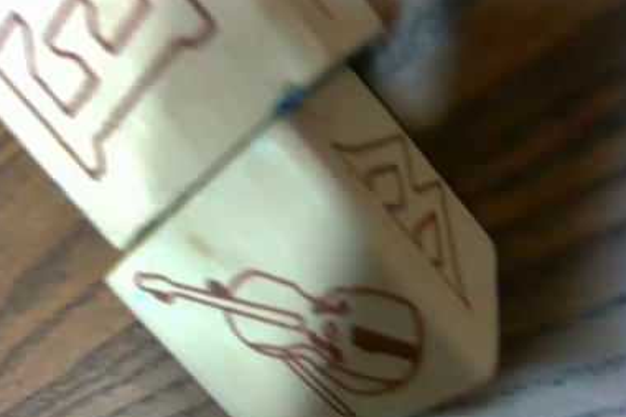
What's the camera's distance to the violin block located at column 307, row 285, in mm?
52 mm

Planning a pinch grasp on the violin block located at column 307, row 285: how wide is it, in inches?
1.5 in

